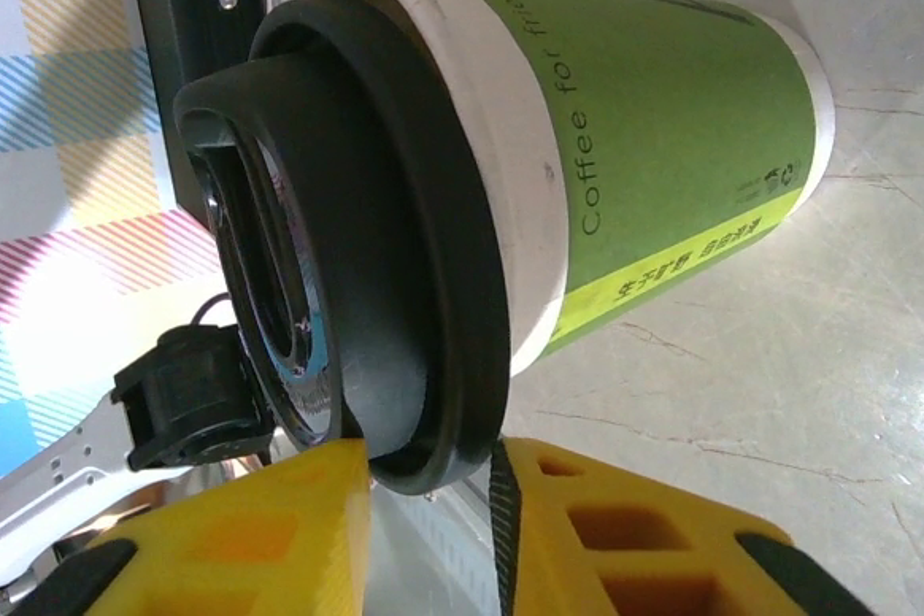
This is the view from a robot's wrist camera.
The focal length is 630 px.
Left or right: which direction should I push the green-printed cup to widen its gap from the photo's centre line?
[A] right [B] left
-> A
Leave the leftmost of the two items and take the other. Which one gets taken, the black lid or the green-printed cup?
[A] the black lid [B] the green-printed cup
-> B
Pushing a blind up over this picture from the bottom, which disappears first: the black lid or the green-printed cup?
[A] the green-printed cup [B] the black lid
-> B
